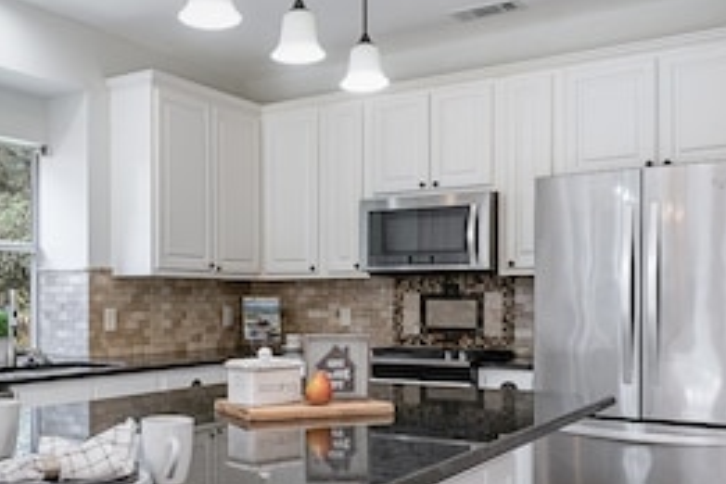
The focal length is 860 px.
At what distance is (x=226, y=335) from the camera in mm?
5685

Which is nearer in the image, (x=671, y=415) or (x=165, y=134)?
(x=671, y=415)

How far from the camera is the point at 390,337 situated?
5335 millimetres

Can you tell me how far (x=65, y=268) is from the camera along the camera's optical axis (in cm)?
460

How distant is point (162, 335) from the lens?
507cm

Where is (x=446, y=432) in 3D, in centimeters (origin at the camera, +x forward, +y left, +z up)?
(208, -19, -46)

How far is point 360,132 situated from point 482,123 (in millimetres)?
735

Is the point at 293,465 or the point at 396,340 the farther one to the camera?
the point at 396,340

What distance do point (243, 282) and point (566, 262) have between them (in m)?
2.40

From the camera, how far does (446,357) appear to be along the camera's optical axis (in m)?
4.48

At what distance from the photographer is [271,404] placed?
2.32m

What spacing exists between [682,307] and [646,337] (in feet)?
0.64

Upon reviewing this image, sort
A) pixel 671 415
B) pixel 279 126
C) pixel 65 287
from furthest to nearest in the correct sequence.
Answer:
1. pixel 279 126
2. pixel 65 287
3. pixel 671 415

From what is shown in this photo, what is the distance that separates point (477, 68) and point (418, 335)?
1575 mm

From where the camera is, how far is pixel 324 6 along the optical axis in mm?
4583

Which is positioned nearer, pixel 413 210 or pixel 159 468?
pixel 159 468

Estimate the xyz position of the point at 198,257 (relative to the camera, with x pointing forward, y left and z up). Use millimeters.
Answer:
(4949, 968, -92)

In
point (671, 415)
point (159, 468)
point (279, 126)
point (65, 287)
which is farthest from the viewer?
point (279, 126)

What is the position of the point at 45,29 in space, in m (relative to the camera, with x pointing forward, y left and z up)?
(4.39, 1.66, 1.11)

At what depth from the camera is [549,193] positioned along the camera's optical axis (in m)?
4.29

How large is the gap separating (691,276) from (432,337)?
1651mm

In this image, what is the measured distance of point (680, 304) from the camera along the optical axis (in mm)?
3921

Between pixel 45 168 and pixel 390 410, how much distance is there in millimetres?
3137
